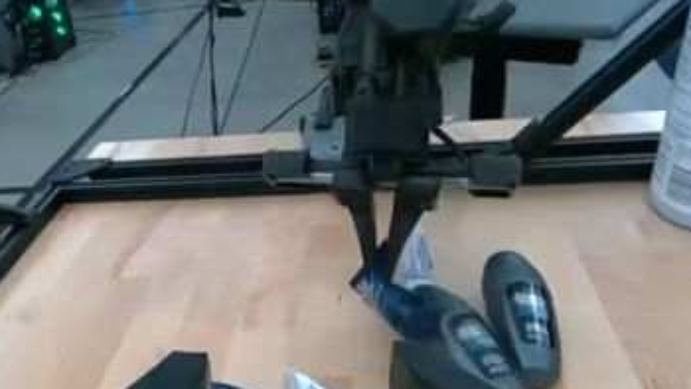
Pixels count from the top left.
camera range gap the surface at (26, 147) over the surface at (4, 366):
107.1 inches
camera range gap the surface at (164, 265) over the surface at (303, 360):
4.8 inches
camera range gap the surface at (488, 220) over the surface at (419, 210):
6.8 inches
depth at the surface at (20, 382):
18.0 inches
